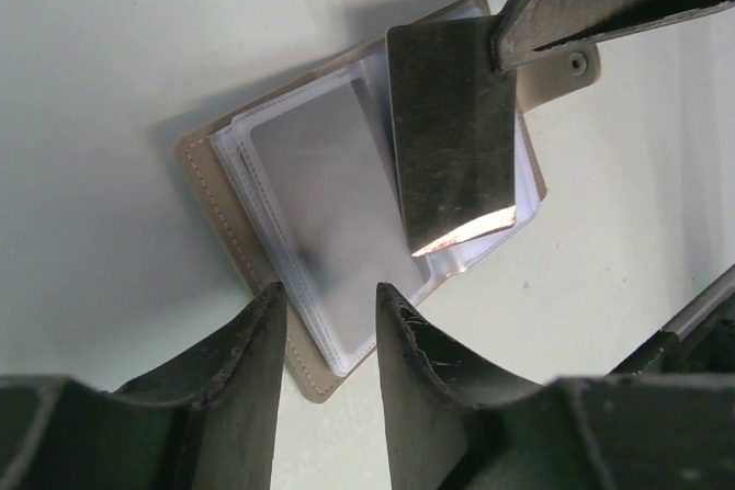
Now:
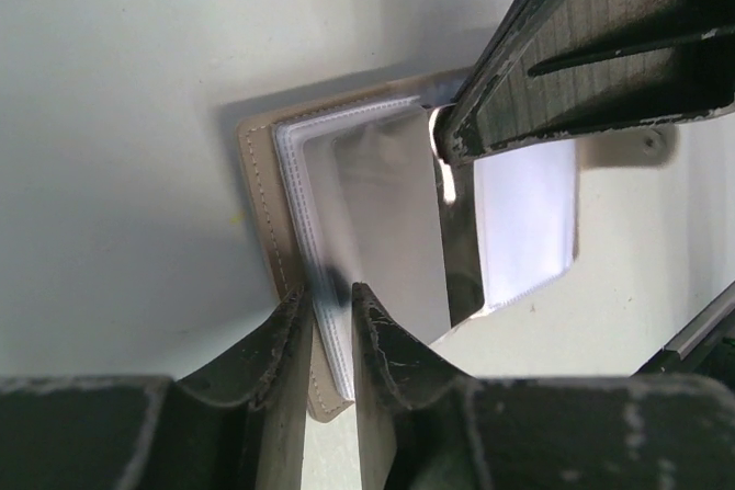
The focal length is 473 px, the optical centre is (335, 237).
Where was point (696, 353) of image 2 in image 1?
[695, 334]
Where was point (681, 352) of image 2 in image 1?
[680, 333]
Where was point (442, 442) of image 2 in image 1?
on the gripper
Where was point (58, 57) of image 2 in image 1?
[77, 47]
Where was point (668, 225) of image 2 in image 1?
[661, 208]
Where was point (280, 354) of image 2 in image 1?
on the gripper
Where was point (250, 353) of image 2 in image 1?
on the gripper
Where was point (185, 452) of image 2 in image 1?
on the gripper
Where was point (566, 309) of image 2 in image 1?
[560, 288]
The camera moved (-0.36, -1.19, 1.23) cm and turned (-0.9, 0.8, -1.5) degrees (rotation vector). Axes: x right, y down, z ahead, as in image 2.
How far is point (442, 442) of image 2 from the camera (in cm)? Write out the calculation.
In image 1: it moves with the camera, so can't triangulate
Depth by eye ≈ 3.9 cm
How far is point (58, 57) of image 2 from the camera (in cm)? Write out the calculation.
In image 1: (77, 47)
Lens distortion: small
Corrected for the turn = (77, 47) rotated by (0.9, -0.8, 1.5) degrees = (72, 30)
Shift in y = 30 − 57 = -27 px
Pixels from centre = 30 − 237 = -207 px
Depth = (focal length × move down − pixels from centre × move ahead) ÷ shift = (473 × (-1.19) − (-207) × 1.23) ÷ (-27) = (-562.87 − (-254.61)) ÷ (-27) = -308.26 ÷ (-27) = 11.4 cm
